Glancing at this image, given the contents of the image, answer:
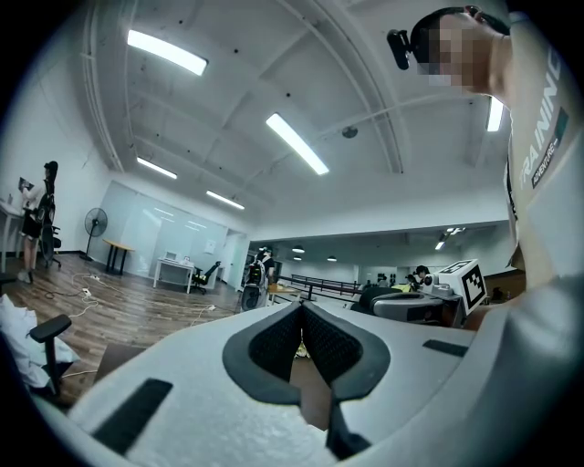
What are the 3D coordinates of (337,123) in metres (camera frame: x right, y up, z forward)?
(0.713, 1.945, 2.010)

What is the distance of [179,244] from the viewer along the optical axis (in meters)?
3.669

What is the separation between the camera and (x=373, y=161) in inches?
101.60

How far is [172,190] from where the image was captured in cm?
358.8

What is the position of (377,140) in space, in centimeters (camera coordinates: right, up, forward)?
(149.4, 173.8, 206.0)

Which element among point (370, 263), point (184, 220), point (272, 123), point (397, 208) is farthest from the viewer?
point (370, 263)

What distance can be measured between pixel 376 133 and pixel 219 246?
556.7 cm

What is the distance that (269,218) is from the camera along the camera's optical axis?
511.0cm

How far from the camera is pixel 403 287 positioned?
1525 mm

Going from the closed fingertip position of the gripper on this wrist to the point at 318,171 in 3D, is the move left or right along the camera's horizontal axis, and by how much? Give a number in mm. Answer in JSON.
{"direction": "right", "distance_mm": 346}

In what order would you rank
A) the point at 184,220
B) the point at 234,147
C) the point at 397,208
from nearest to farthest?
the point at 397,208 → the point at 234,147 → the point at 184,220

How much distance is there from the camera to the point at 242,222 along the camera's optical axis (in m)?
5.451

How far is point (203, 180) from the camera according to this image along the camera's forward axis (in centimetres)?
421.6

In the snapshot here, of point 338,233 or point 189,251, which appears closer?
point 338,233

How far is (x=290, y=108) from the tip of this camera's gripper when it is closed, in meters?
2.860

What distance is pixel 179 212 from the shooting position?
375.3 centimetres

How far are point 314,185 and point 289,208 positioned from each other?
1096 millimetres

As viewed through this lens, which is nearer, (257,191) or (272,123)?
(272,123)

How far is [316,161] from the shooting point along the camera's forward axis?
6.504 feet

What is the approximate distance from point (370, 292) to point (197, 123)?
14.013 feet

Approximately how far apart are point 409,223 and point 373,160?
4.936 ft

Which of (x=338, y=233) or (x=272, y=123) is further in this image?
(x=338, y=233)

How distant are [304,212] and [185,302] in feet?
12.462

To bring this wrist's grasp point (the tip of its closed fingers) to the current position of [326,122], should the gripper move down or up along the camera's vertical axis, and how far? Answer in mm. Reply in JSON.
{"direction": "up", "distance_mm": 2027}

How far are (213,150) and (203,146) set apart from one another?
0.983 ft

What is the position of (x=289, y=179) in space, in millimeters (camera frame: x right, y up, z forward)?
(-204, 1578, 3853)

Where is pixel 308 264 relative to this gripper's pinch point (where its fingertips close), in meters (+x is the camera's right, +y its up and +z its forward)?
(0.502, -1.280, 5.589)
